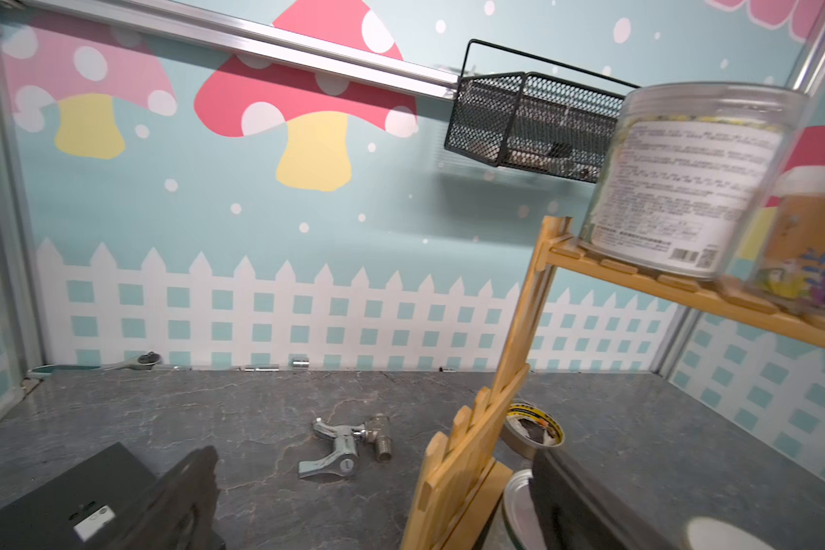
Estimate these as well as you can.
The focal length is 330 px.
Q: what's the forward distance to the white-lidded jar from the fingertips along the approach axis
A: I'd say 4.7 inches.
Q: Estimate how far the metal valve sits to the left or right of the gripper tips.
A: About 1.2 inches to the left.
Q: Work out how far the tin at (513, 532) is from the camera's viewpoint.
A: About 7.1 inches from the camera.
Q: From the fingertips, how far forward (along the gripper axis) is the metal valve?
A: 7.1 inches ahead.
Q: Left or right: where is the tin relative to the jaws?
A: Right, judging by the image.
